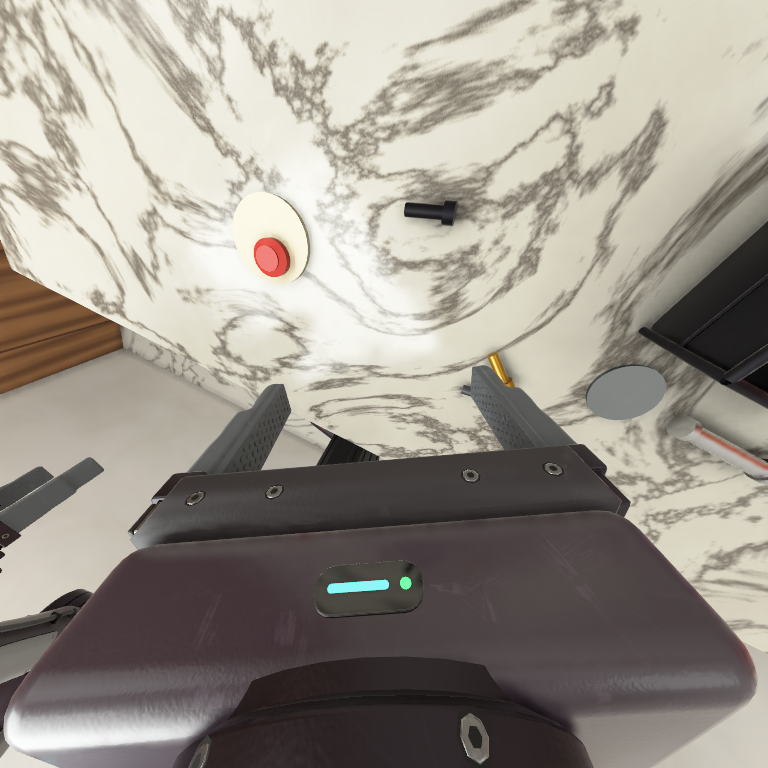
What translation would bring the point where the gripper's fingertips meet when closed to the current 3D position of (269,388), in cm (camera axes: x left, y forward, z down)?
(6.2, -1.0, -0.1)

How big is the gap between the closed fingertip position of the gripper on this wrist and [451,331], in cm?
17.7

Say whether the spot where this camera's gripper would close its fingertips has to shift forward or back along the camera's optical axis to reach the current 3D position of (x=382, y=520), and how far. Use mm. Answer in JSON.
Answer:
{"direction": "back", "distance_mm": 104}

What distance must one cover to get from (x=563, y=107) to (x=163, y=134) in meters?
0.368

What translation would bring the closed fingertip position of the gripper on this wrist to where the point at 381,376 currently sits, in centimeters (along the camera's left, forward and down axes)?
(0.0, 19.6, -1.3)

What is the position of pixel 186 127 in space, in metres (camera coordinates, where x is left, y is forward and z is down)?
(0.195, 0.266, -0.253)

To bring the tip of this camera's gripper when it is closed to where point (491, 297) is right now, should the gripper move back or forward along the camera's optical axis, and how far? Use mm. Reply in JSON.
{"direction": "forward", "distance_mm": 117}

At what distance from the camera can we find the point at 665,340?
233 mm

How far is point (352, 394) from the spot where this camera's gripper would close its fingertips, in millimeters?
227

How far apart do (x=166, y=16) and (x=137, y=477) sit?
143.7 centimetres

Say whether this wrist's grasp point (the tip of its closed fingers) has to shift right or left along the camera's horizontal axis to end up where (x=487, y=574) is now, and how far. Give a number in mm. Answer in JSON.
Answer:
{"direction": "right", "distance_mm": 21}

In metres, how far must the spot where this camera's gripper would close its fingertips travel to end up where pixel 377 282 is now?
0.178

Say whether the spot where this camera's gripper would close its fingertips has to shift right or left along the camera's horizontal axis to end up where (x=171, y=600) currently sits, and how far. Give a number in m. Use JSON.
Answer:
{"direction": "left", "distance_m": 0.035}

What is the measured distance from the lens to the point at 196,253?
0.332 metres

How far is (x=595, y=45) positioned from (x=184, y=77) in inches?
13.24

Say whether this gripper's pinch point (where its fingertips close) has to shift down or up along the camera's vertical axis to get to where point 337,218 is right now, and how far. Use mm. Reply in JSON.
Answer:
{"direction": "up", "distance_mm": 173}

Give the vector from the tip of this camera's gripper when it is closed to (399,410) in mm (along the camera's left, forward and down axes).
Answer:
(-25, 218, 34)

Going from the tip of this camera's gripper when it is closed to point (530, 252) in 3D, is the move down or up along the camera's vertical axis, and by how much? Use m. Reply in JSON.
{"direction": "up", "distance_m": 0.127}

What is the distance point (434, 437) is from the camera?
392 millimetres

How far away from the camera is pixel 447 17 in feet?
0.637
